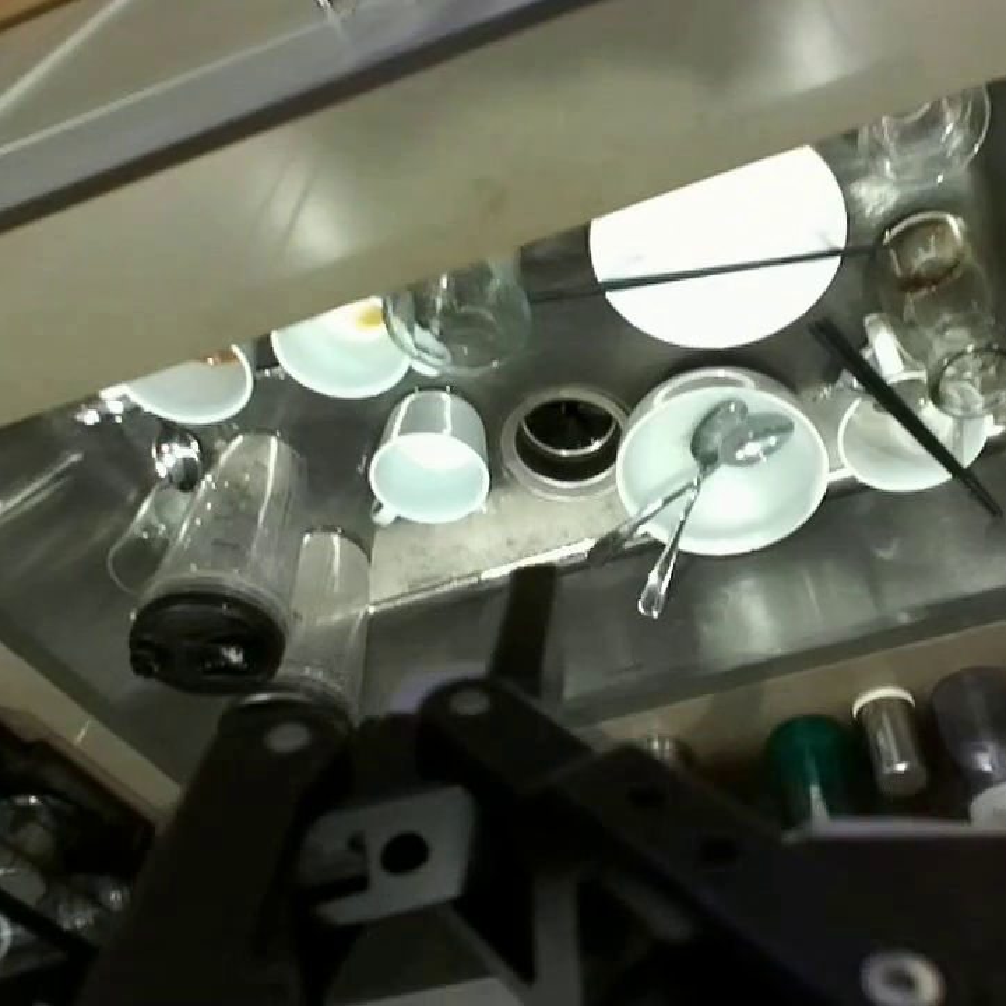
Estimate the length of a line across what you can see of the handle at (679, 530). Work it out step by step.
Real size ~ 13.2 cm
Opposite edges: (645, 617), (704, 470)
Size in the image = sqrt((704 - 645)**2 + (617 - 470)**2) = 158 px
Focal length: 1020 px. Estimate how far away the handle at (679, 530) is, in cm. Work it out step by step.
Depth = focal length * real size / size in the image = 1020 * 13.2 / 158 = 85.2 cm
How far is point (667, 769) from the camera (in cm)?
9.7
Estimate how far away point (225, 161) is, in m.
0.478
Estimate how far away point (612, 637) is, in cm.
85.8
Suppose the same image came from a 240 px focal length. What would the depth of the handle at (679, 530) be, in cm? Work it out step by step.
Depth = focal length * real size / size in the image = 240 * 13.2 / 158 = 20.1 cm
